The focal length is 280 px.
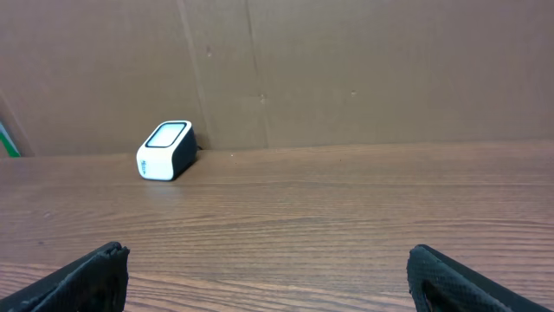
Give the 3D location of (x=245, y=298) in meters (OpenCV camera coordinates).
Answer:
(-0.031, 0.154, 0.301)

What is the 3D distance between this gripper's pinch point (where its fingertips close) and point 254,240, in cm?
29.9

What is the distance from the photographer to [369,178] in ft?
1.597

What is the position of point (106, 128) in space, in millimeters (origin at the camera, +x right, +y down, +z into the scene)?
(-460, -71, 761)

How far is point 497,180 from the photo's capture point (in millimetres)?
432

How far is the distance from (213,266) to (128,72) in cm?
54.2

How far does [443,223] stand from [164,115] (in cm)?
62.5

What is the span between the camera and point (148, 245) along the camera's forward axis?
15.75 inches

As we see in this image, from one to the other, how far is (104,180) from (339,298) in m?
0.562

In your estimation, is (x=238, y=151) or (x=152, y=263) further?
(x=238, y=151)

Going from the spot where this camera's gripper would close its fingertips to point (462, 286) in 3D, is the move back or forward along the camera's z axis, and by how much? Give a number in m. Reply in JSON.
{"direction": "back", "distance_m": 0.025}

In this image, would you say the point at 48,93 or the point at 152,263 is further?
the point at 48,93

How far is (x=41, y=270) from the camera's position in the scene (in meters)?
0.380

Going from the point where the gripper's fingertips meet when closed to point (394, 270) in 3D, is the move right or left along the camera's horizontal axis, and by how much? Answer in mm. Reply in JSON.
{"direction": "right", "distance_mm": 132}

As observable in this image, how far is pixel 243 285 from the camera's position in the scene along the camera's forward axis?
31.6cm

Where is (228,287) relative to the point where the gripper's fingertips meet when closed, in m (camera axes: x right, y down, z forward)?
(-0.052, 0.115, 0.222)

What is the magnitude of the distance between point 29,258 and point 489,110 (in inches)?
32.12

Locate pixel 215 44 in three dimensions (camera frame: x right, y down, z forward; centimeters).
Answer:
(-12.5, -23.4, 59.5)

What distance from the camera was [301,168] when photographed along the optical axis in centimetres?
55.2

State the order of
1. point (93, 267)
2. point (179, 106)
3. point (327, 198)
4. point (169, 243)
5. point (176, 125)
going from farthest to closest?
point (179, 106) → point (176, 125) → point (327, 198) → point (169, 243) → point (93, 267)

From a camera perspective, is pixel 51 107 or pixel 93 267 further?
pixel 51 107

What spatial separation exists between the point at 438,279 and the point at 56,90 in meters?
0.943

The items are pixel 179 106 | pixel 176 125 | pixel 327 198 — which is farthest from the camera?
pixel 179 106

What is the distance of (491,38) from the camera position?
48.7 centimetres

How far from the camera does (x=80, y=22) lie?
2.112 feet

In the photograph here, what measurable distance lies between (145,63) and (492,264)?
0.719 metres

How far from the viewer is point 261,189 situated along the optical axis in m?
0.499
